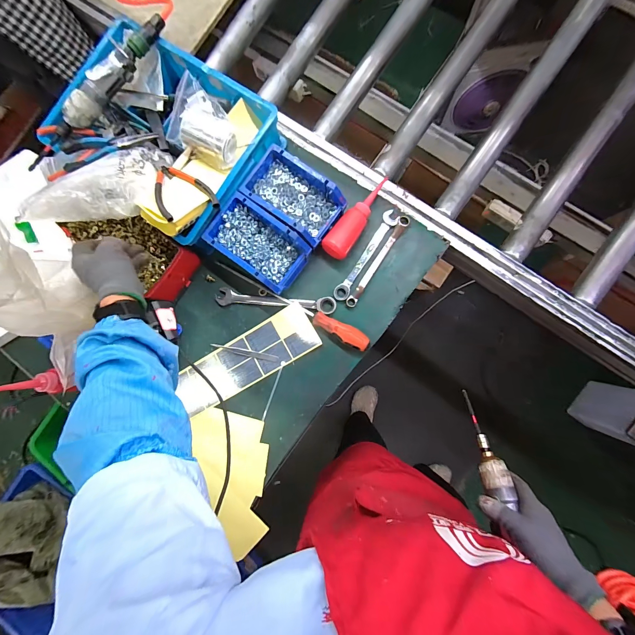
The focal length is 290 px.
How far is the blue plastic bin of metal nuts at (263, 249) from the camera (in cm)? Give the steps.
Edges: (217, 213), (299, 274)
True span across the view ≈ 18.2 cm
Apparent span = √((299 - 217)² + (274 - 213)²) = 102 px
Distance = focal length × true span / apparent span = 290 × 18.2 / 102 = 51.7 cm
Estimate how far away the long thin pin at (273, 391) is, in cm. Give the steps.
Edges: (284, 361), (261, 420)
True span across the view ≈ 11.6 cm
Apparent span = √((284 - 261)² + (420 - 361)²) = 63 px
Distance = focal length × true span / apparent span = 290 × 11.6 / 63 = 53.4 cm
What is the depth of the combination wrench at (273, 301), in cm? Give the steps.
Edges: (216, 296), (336, 305)
True span across the view ≈ 22.4 cm
Apparent span = √((336 - 216)² + (305 - 296)²) = 120 px
Distance = focal length × true span / apparent span = 290 × 22.4 / 120 = 54.1 cm
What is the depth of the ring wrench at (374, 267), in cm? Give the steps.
Edges: (407, 216), (348, 307)
True span across the view ≈ 19.6 cm
Apparent span = √((407 - 348)² + (307 - 216)²) = 108 px
Distance = focal length × true span / apparent span = 290 × 19.6 / 108 = 52.6 cm
